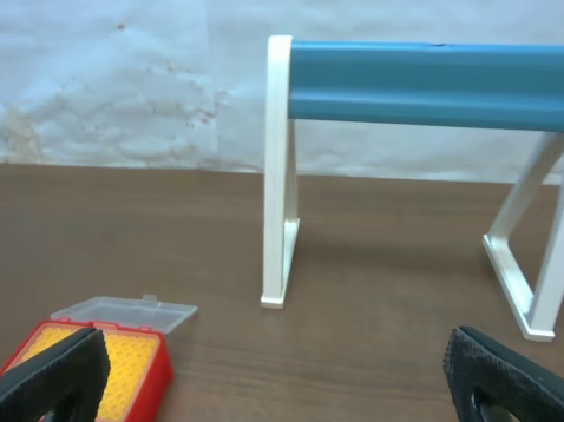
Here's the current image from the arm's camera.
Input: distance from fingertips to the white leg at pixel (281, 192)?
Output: about 12 inches
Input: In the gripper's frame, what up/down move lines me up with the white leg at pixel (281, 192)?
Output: down 4 inches
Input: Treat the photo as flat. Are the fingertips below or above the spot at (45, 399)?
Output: above
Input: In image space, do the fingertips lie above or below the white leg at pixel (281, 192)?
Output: below
